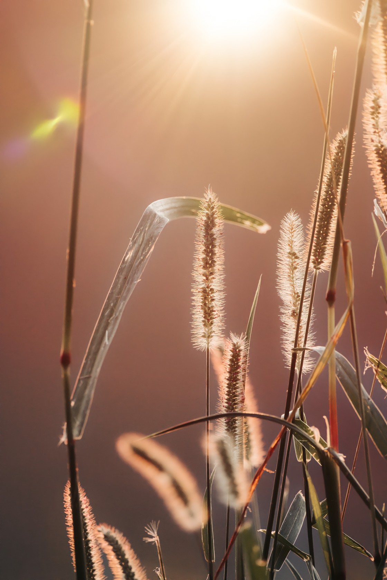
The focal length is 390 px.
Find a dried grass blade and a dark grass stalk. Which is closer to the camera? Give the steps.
Dried grass blade: pixel (128, 284), depth ≈ 12.8 cm
Dark grass stalk: pixel (297, 330), depth ≈ 18.0 cm
Comparison: 12.8 < 18.0
Closer to the camera: dried grass blade
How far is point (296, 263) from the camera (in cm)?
22.8
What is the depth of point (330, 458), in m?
0.121
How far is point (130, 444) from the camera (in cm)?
13.4
